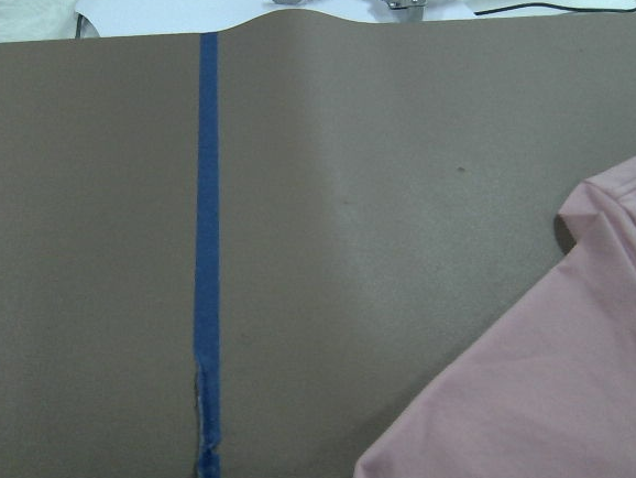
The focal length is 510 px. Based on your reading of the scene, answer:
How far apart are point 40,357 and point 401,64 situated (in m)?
0.229

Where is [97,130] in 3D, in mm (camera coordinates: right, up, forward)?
(-110, 54, 257)

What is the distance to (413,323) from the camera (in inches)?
7.99

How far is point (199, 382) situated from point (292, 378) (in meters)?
0.034

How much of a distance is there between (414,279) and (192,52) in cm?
18.2

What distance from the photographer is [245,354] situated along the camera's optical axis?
0.194 m

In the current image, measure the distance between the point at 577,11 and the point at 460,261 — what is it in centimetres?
42.2

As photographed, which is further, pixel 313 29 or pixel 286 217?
pixel 313 29

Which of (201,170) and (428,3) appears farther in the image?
(428,3)

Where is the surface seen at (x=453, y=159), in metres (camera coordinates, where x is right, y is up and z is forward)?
(0.067, 0.039, 0.252)

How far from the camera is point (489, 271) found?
0.712 ft

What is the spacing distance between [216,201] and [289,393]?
95 millimetres

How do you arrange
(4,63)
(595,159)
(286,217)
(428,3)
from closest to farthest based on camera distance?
(286,217), (595,159), (4,63), (428,3)

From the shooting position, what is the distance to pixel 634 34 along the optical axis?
31.0 cm

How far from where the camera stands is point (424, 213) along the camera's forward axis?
0.764 feet

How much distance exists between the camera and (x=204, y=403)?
0.184m

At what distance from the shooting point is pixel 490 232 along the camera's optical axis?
0.228 metres

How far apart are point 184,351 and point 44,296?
0.208ft

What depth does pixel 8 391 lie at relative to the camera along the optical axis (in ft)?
0.608

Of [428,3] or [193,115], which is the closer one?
[193,115]

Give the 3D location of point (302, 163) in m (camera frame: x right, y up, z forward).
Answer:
(-0.008, 0.036, 0.247)

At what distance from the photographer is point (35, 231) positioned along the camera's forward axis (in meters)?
0.223

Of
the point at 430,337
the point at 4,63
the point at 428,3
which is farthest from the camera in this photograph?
the point at 428,3
